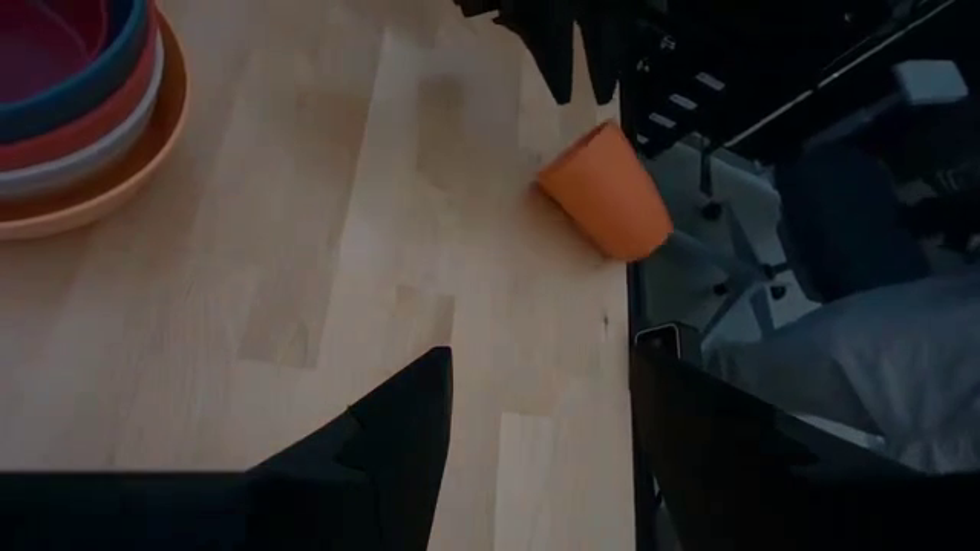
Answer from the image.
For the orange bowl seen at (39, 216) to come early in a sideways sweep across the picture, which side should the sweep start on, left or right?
left
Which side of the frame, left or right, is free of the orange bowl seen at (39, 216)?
right
